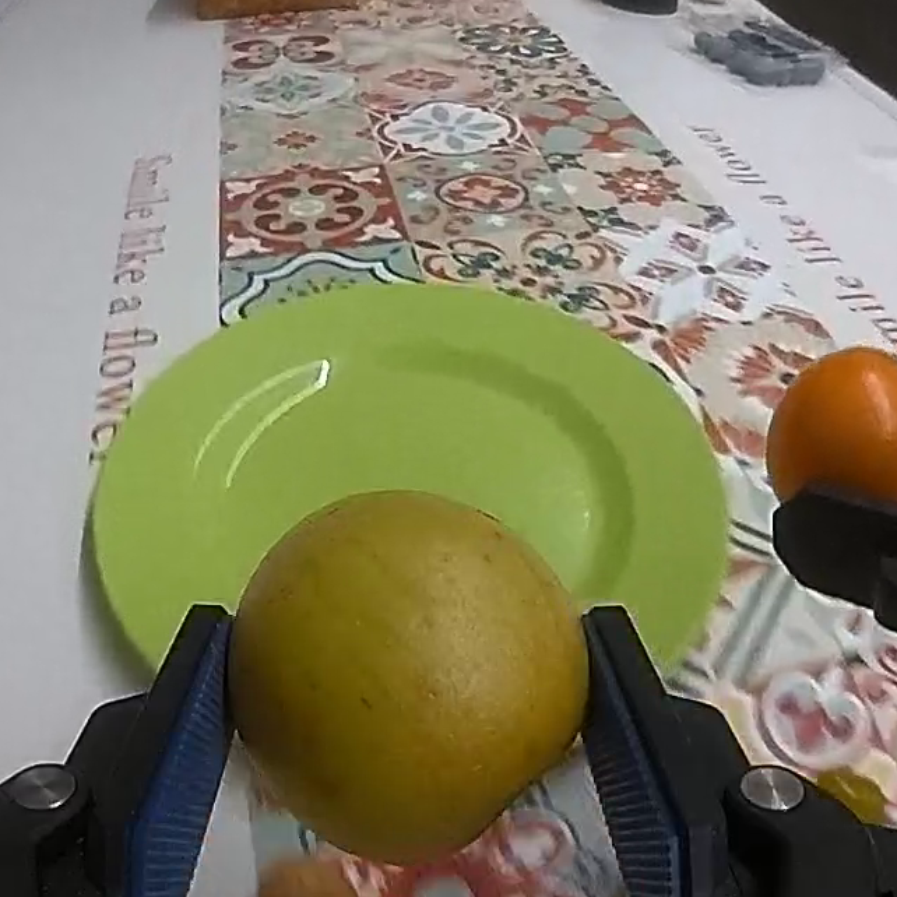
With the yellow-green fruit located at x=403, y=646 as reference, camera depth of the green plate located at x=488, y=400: farther.
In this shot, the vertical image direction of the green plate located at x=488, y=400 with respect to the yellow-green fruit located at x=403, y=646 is up.
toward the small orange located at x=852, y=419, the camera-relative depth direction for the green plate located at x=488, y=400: closer
